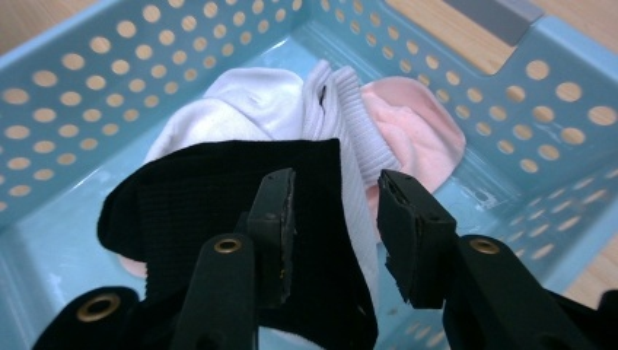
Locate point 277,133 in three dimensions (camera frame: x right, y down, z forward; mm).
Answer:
(-19, -26, 198)

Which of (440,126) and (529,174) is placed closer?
(529,174)

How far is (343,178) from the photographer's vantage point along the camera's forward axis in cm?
14.4

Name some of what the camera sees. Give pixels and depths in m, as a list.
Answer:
- black sock (219, 197): 0.164 m
- blue basket (88, 88): 0.168 m

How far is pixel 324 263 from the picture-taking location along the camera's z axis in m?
0.135

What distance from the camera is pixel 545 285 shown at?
0.302 ft

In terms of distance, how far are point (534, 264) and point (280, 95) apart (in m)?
0.163

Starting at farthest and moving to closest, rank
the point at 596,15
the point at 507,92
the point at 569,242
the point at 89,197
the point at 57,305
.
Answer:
the point at 596,15 > the point at 89,197 > the point at 57,305 > the point at 507,92 > the point at 569,242

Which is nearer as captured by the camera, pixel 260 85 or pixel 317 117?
pixel 317 117

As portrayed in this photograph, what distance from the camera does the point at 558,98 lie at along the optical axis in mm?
134

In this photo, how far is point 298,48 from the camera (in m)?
0.235

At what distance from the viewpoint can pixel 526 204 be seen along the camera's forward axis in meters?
0.169

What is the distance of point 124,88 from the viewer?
0.596 ft

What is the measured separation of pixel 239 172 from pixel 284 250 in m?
0.097

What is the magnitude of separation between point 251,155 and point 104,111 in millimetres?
93

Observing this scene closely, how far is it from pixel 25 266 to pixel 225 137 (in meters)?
0.142

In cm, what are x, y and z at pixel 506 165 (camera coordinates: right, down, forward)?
(11.2, -0.5, 17.8)

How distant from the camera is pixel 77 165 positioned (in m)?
0.196
